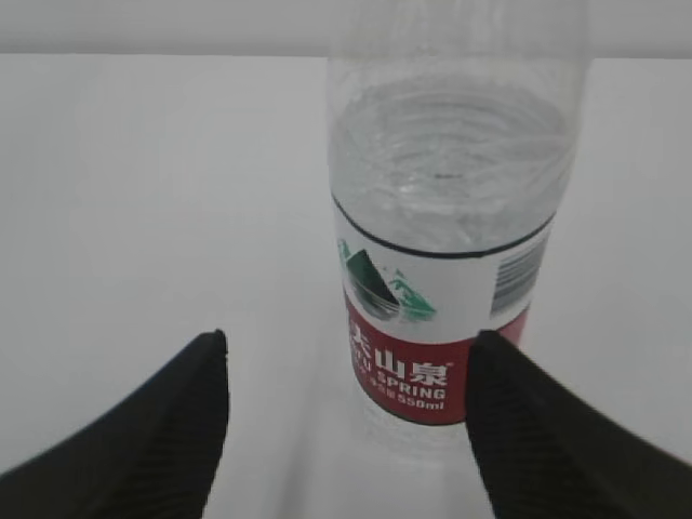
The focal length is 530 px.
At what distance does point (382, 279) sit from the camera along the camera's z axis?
145 millimetres

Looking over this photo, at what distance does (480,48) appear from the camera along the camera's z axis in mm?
471

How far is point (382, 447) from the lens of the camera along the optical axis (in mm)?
220

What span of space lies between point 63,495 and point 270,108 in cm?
37.9

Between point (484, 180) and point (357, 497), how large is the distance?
0.476 feet

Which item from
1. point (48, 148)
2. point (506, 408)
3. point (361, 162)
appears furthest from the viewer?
point (48, 148)

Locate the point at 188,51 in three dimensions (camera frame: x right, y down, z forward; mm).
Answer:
(-154, -181, 513)

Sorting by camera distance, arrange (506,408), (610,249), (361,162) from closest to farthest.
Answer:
(506,408) → (361,162) → (610,249)

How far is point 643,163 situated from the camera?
340 millimetres

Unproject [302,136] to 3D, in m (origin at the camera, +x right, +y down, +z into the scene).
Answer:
(-0.034, -0.075, 0.388)

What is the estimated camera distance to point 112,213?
1.114 ft

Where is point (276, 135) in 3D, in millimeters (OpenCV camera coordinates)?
(-53, -77, 391)

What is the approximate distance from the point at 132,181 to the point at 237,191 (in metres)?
0.077

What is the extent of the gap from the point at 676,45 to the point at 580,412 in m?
0.470

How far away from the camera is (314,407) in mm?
235

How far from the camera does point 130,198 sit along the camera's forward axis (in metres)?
0.349

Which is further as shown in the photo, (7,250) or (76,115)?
(76,115)

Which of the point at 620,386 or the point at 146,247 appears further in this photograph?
the point at 146,247

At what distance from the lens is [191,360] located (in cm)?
10.2

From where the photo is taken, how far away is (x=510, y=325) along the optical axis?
159 mm

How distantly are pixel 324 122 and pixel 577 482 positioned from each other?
0.352 metres

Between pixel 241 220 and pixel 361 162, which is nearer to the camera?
pixel 361 162

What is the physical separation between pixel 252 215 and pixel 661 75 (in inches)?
13.12
